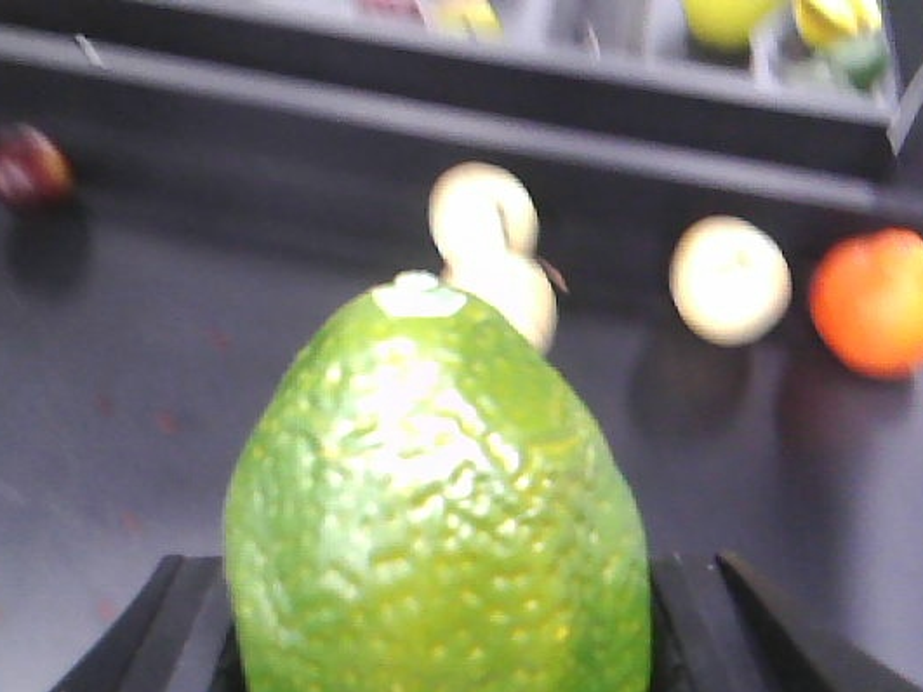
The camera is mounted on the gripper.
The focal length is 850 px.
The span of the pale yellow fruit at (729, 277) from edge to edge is 4 in.
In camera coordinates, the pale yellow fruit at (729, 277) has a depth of 25 in.
